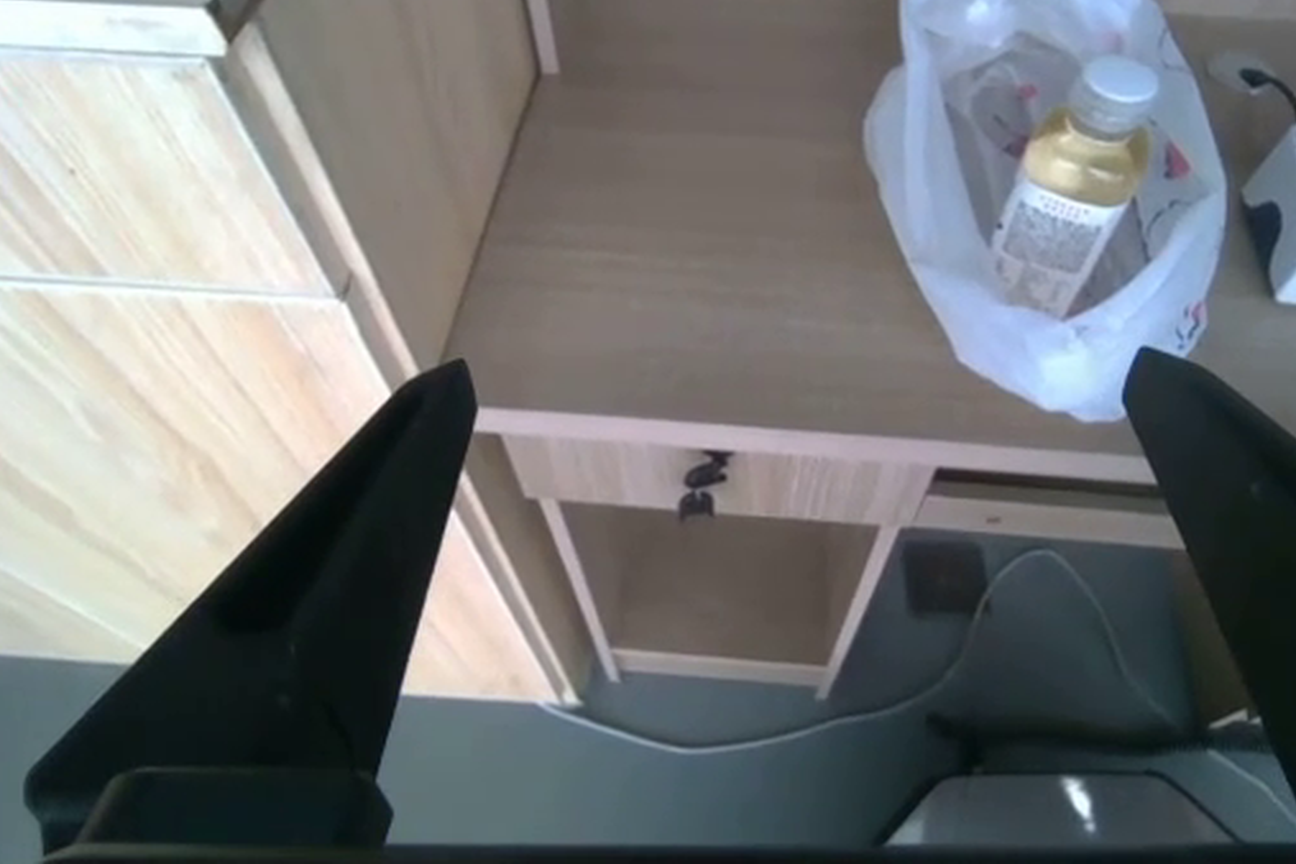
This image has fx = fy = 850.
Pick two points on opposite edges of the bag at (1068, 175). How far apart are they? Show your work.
Physical size ≈ 19.8 cm
Opposite edges: (897, 239), (1208, 123)
Size in pixels = √((1208 - 897)² + (239 - 123)²) = 332 px
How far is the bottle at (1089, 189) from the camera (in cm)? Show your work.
Physical size ≈ 5.9 cm
Opposite edges: (1024, 157), (1126, 208)
Size in pixels = √((1126 - 1024)² + (208 - 157)²) = 114 px
Depth = focal length × physical size / size in pixels = 850 × 5.9 / 114 = 44.0 cm
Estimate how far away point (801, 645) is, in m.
1.050
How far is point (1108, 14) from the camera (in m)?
0.572
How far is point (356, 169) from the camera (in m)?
0.403
